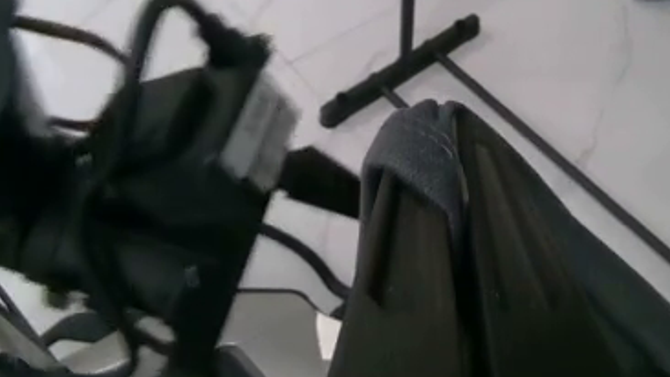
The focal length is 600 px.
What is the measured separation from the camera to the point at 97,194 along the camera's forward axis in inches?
7.78

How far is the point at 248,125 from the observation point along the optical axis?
209 millimetres

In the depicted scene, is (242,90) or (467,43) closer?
(242,90)

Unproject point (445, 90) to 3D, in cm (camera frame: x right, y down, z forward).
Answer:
(22.3, -19.7, 116.3)

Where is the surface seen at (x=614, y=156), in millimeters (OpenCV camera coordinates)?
(531, -61, 1079)

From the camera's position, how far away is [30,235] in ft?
0.665

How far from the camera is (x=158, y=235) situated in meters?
0.210

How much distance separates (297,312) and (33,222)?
1.812ft

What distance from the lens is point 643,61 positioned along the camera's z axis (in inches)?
46.33

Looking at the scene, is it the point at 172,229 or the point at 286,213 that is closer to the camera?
the point at 172,229

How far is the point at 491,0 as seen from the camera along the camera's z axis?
1.285 meters

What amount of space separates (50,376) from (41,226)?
27.2cm

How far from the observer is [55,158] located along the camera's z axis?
0.660 ft

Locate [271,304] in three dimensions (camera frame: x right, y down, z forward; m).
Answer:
(-0.074, 0.138, 0.731)

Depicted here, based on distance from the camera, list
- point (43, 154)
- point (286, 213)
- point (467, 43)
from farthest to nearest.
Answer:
point (467, 43), point (286, 213), point (43, 154)

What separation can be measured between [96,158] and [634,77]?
1.208 meters

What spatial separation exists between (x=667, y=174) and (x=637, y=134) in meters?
0.097

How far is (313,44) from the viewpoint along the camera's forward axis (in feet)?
4.075

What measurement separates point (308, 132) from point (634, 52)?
2.340 feet

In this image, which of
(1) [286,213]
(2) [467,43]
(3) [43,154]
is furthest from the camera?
(2) [467,43]

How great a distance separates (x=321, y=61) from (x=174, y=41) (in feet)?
1.031

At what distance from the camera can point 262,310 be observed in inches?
28.60
